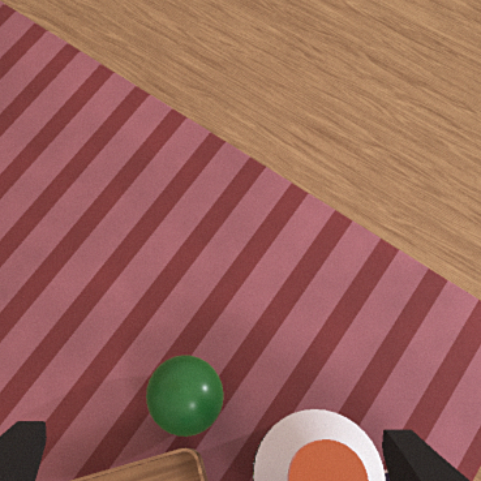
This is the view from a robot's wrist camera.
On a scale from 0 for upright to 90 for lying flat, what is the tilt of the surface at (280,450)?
roughly 33 deg

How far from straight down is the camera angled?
roughly 18 deg

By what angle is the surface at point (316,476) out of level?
roughly 0 deg

